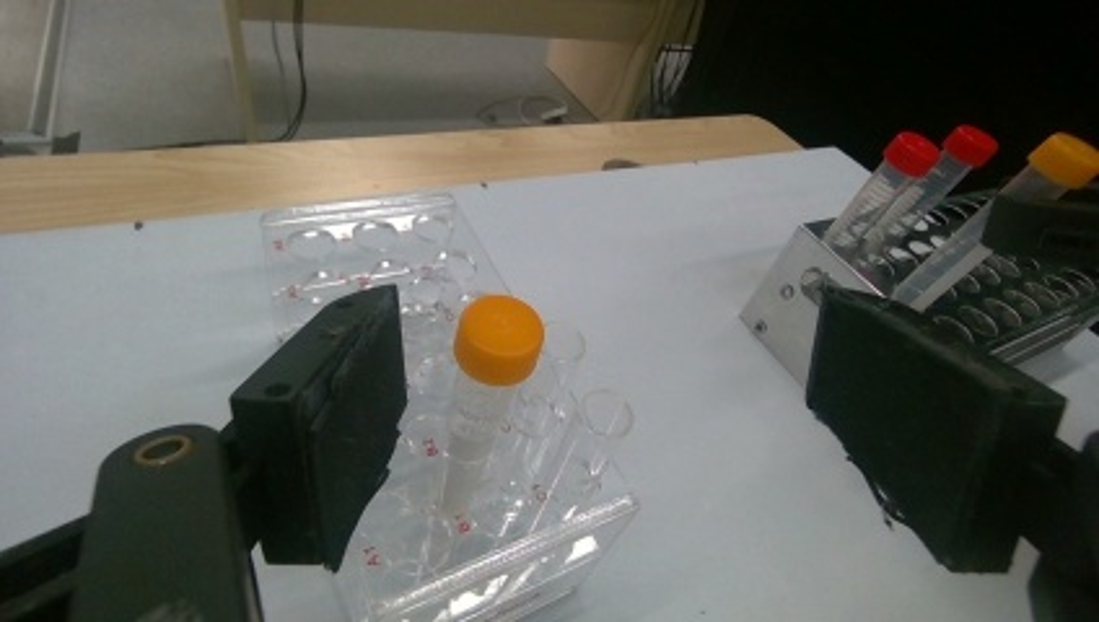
Estimate the orange cap at x=501, y=333's real width, not how big it looks in the image.
a) 43 mm
b) 20 mm
b
Estimate the camera's range to the orange cap at x=501, y=333.
a) 197 mm
b) 133 mm
c) 294 mm
b
